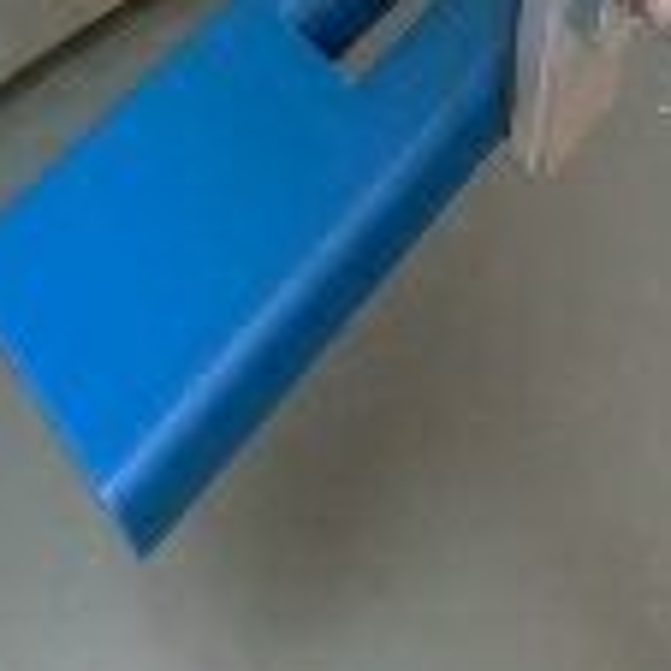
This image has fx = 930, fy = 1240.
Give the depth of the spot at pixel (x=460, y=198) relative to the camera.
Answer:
242 millimetres
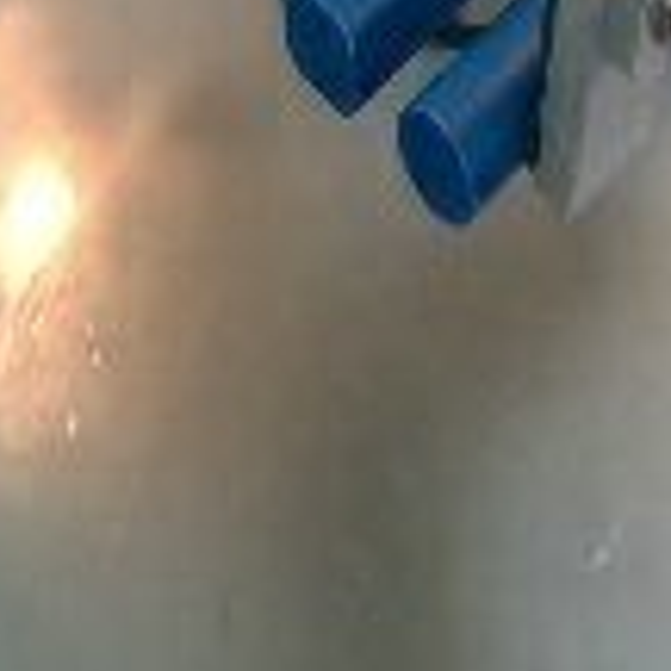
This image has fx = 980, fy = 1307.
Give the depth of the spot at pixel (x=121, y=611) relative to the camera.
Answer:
211 millimetres
